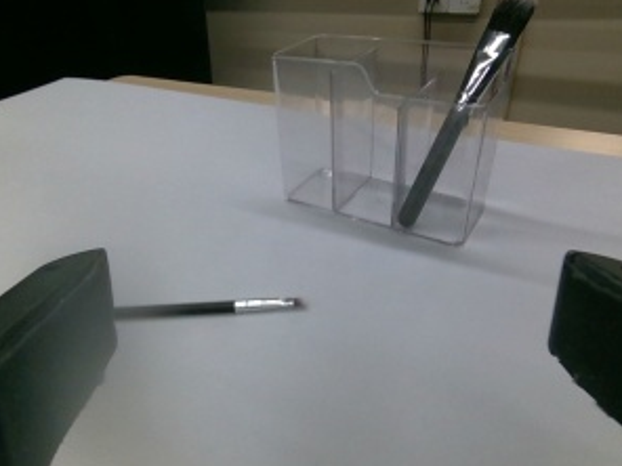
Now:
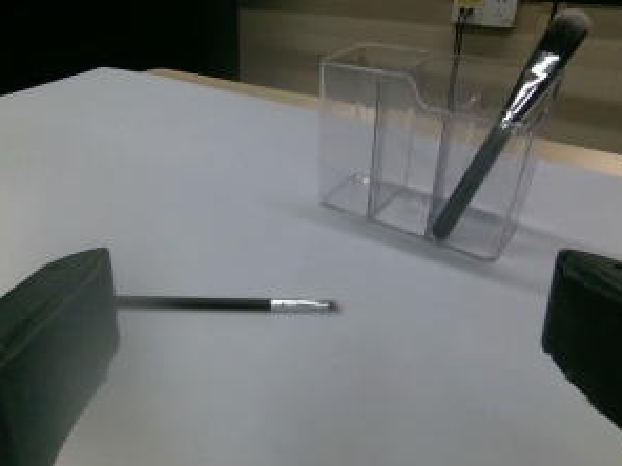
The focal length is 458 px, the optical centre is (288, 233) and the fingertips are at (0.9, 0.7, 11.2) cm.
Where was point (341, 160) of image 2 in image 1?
[303, 154]
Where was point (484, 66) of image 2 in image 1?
[437, 49]
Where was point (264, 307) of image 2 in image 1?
[231, 309]
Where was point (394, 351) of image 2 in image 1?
[363, 345]
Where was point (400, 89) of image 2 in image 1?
[353, 78]
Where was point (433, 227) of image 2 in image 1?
[399, 216]
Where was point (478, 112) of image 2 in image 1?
[434, 96]
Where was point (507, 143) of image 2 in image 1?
[466, 126]
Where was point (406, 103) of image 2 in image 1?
[362, 92]
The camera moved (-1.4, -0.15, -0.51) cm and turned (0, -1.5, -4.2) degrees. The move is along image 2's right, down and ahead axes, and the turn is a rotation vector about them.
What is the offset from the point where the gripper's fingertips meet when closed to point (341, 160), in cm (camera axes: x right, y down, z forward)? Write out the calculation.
Match in image 1: (303, 154)
Lens distortion: small
Corrected for the turn = (303, 154) rotated by (0, 1.5, 4.2) degrees = (321, 156)
Disparity in x = 321 - 341 = -20 px
Pixels from centre = 321 - 288 = 33 px
Depth = (focal length * move right - pixels from centre * move ahead) / disparity = (458 * (-1.4) - 33 * (-0.51)) / (-20) = (-641.2 - (-16.83)) / (-20) = -624.37 / (-20) = 31.2 cm
Right of the camera = (x - centre x) * depth / focal length = (341 - 288) * 31.2 / 458 = 3.6 cm
Down from the camera = (y - centre y) * depth / focal length = (160 - 233) * 31.2 / 458 = -5.0 cm
Offset = (right, down, depth) - fingertips = (3.6, -5.0, 31.2) - (0.9, 0.7, 11.2) = (2.7, -5.7, 20.0) cm
Would closing now pinch that exact spot? no
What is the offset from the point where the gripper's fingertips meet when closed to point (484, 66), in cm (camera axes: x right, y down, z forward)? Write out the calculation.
Match in image 1: (437, 49)
Lens distortion: small
Corrected for the turn = (437, 49) rotated by (0, 1.5, 4.2) degrees = (464, 59)
Disparity in x = 464 - 484 = -20 px
Pixels from centre = 464 - 288 = 176 px
Depth = (focal length * move right - pixels from centre * move ahead) / disparity = (458 * (-1.4) - 176 * (-0.51)) / (-20) = (-641.2 - (-89.76)) / (-20) = -551.44 / (-20) = 27.6 cm
Right of the camera ~ 11.9 cm
Down from the camera ~ -10.2 cm
Offset = (right, down, depth) - fingertips = (11.9, -10.2, 27.6) - (0.9, 0.7, 11.2) = (11.0, -10.9, 16.4) cm
Would closing now pinch that exact spot? no
